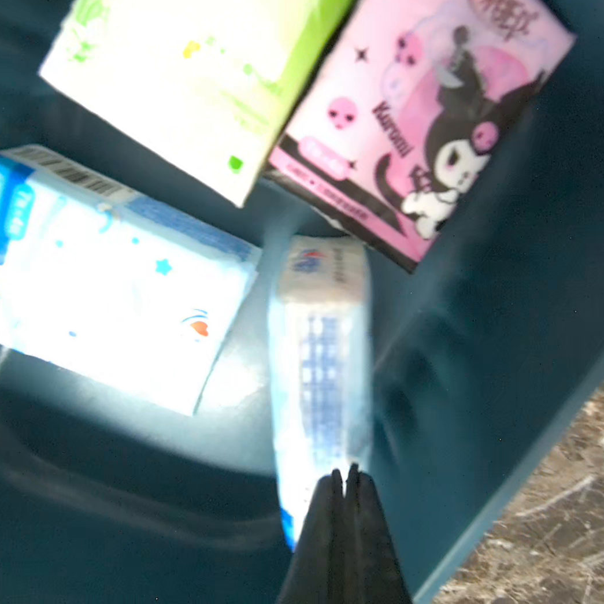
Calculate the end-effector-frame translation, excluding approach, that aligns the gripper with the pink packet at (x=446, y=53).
Right: 0.02 m, up: 0.09 m.
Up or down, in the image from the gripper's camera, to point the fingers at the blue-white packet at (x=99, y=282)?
Up.
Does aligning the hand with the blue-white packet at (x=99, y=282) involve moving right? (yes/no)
No.
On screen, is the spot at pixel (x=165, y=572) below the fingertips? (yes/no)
Yes.
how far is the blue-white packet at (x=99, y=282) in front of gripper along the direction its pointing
0.03 m.
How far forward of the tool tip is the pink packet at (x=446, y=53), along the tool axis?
0.04 m.
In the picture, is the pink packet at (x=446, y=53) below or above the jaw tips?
Above.
